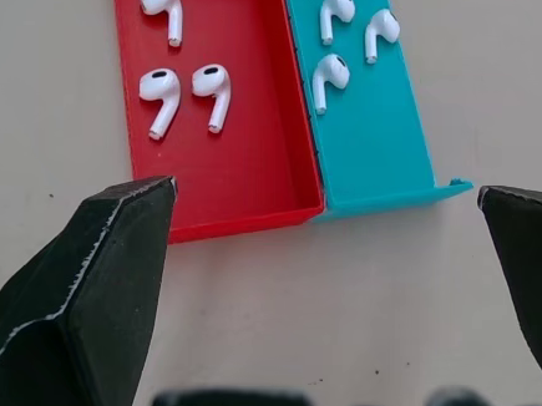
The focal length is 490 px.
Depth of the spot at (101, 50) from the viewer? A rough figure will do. Around 22 centimeters.
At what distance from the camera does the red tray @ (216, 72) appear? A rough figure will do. Around 21 centimeters.
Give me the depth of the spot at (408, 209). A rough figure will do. Around 24 centimeters.
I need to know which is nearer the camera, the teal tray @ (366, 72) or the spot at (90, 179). The spot at (90, 179).
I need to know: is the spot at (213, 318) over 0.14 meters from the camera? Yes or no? Yes.
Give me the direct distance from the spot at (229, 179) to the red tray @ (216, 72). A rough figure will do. Around 5 centimeters.
